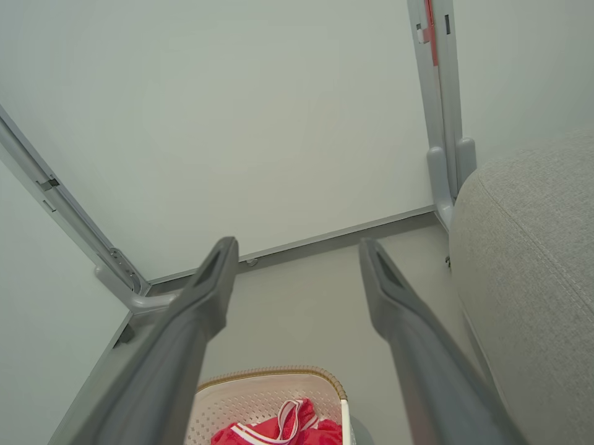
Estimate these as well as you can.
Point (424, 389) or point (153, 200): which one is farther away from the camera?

Point (153, 200)

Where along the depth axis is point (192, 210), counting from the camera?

84.6 centimetres

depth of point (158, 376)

6.1 centimetres

